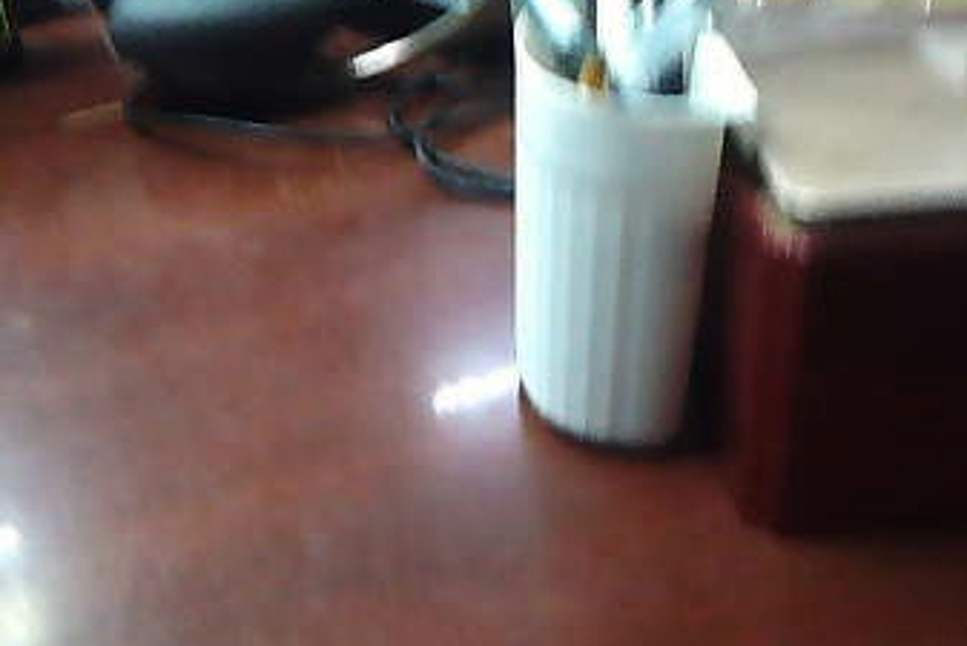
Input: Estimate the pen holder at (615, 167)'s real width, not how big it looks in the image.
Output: 4.9 cm
